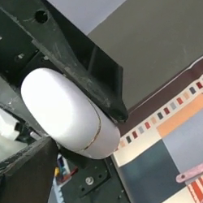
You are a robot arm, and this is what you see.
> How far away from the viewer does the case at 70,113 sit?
Approximately 14.0 cm.
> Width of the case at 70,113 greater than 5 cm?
no
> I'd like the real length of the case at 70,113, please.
5.7 cm, roughly.
